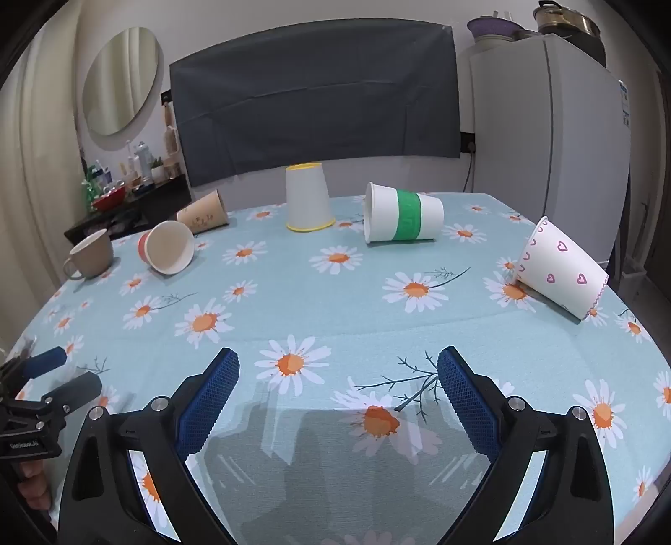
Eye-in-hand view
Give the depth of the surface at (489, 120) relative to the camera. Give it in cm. Roughly 69.8 centimeters.
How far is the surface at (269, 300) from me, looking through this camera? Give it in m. Roughly 0.242 meters.
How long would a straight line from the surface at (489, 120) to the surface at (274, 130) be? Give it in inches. Roughly 32.2 inches.
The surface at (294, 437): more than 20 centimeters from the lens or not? No.
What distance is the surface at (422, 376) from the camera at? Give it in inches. Roughly 6.2 inches.
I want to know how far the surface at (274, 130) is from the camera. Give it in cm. Roughly 84.2 centimeters.
